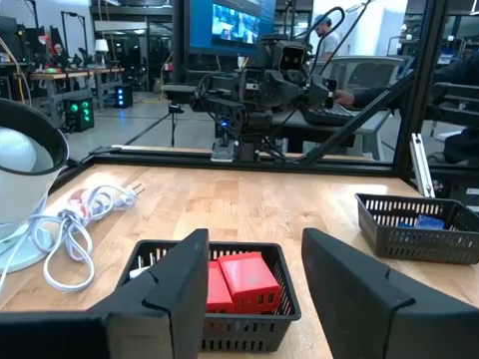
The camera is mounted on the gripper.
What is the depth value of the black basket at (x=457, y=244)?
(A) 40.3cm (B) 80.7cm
(A)
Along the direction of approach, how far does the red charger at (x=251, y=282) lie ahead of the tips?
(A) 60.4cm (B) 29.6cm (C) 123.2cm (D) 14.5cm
(D)
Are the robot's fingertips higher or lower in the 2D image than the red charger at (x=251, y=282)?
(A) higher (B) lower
(A)
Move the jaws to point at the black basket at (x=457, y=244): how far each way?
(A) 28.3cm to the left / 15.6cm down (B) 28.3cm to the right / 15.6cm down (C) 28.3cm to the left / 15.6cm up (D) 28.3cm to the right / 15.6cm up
(B)
